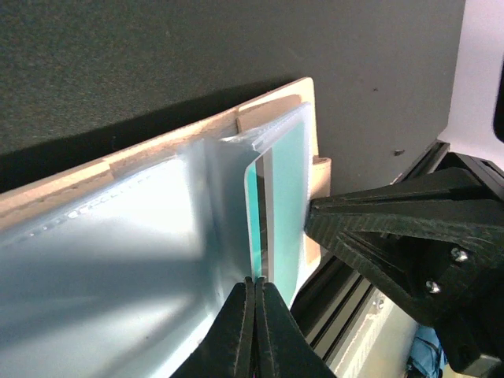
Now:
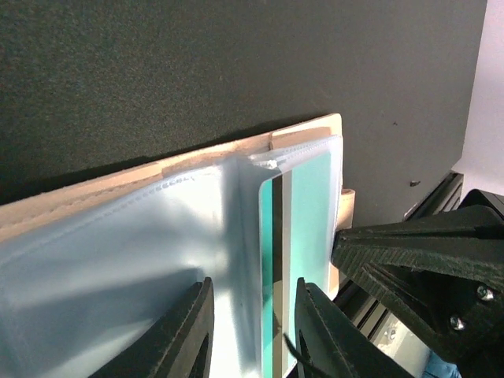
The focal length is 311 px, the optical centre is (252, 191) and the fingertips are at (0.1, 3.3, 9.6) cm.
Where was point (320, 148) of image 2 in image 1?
[293, 119]
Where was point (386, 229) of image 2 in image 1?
[360, 196]
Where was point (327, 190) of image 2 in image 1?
[301, 161]
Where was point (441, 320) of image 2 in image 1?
[417, 284]
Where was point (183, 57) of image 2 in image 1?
[118, 7]
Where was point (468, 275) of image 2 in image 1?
[442, 237]
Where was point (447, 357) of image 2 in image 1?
[426, 322]
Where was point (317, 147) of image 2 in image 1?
[290, 119]
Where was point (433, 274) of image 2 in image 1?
[408, 238]
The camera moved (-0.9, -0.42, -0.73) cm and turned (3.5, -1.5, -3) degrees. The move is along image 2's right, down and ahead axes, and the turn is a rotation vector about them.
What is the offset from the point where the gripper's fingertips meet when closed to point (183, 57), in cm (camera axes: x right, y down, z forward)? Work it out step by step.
Match in image 1: (118, 7)
Lens distortion: small
Corrected for the turn = (118, 7) rotated by (-3.5, 1.5, 3) degrees = (141, 27)
Parallax in x = 141 - 183 = -42 px
Pixels from centre = 141 - 252 = -111 px
Depth = (focal length * move right - pixels from centre * move ahead) / parallax = (311 * (-0.9) - (-111) * (-0.73)) / (-42) = (-279.9 - 81.03) / (-42) = -360.93 / (-42) = 8.6 cm
Right of the camera = (x - centre x) * depth / focal length = (183 - 252) * 8.6 / 311 = -1.9 cm
Down from the camera = (y - centre y) * depth / focal length = (57 - 191) * 8.6 / 311 = -3.7 cm
From the fingertips = (right, down, depth) - fingertips = (-1.9, -3.7, 8.6) - (0.1, 3.3, 9.6) = (-2.0, -7.0, -1.0) cm
If I closed now, would that point be between the fingertips? no
